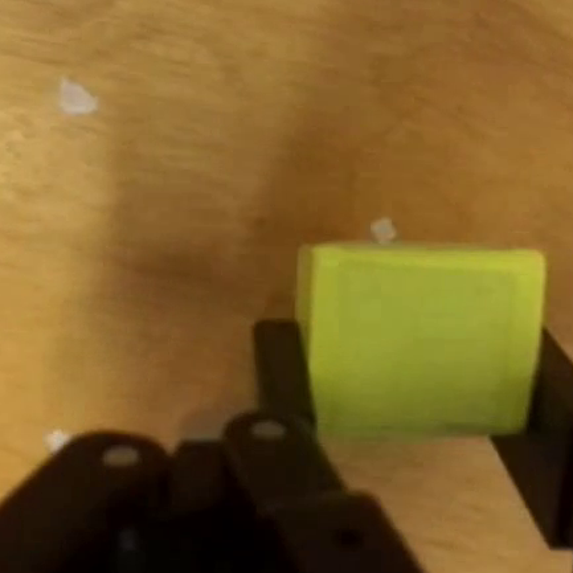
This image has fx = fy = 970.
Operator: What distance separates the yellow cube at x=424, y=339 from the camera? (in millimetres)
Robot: 150 millimetres.
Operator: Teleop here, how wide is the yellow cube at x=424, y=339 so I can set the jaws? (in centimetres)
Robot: 3.7 centimetres.
